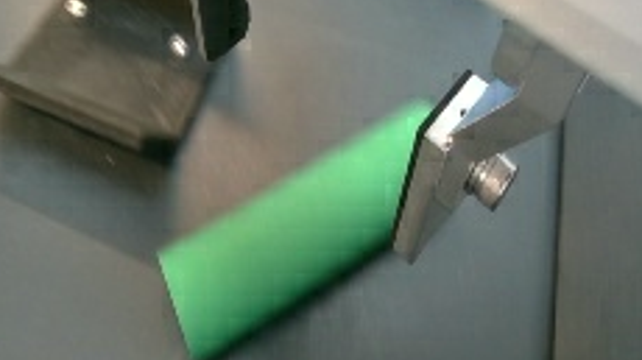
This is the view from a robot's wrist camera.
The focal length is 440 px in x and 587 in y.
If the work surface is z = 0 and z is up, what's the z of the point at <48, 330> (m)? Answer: 0.000
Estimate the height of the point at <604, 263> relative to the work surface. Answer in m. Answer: 0.021
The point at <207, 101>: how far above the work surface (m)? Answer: 0.000
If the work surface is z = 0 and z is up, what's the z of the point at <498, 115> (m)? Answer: 0.129
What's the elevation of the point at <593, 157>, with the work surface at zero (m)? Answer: 0.017
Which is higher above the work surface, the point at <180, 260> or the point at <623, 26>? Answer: point at <623, 26>
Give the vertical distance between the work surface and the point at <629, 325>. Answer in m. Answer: 0.028
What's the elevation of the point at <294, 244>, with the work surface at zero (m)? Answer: 0.027
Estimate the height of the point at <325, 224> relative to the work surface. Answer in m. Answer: 0.027
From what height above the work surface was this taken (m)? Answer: 0.200
